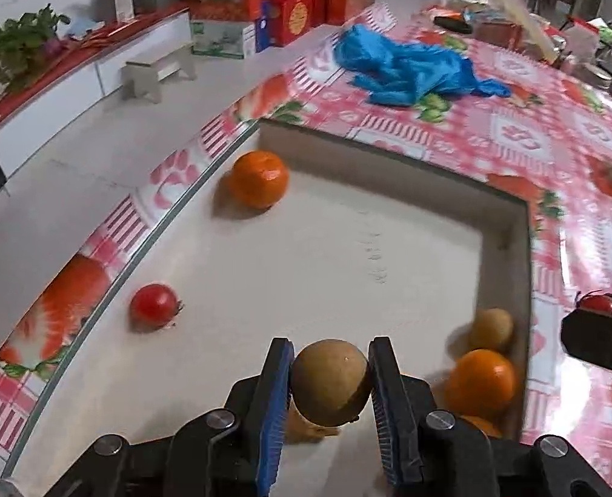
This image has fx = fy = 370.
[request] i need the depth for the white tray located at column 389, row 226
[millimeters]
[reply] 247
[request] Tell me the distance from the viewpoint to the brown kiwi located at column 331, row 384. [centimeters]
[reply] 9.9
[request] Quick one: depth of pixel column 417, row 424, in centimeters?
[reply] 7.7
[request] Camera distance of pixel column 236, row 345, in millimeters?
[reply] 191
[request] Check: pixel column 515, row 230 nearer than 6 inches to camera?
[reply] no
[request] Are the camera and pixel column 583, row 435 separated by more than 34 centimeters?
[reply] no
